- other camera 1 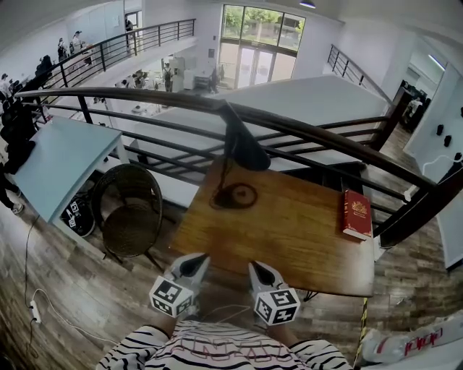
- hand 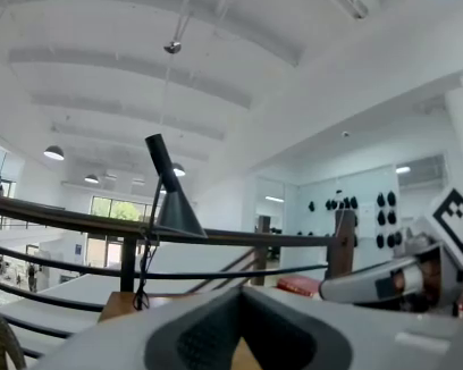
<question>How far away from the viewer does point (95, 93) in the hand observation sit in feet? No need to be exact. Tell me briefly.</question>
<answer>It's about 10 ft away.</answer>
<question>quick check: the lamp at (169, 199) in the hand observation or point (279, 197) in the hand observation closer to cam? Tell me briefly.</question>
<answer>The nearer one is the lamp at (169, 199) in the hand observation.</answer>
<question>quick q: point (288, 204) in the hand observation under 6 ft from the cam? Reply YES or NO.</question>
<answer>NO</answer>
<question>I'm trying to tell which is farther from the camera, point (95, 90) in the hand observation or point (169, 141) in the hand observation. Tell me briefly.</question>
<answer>Point (169, 141) in the hand observation is more distant.</answer>
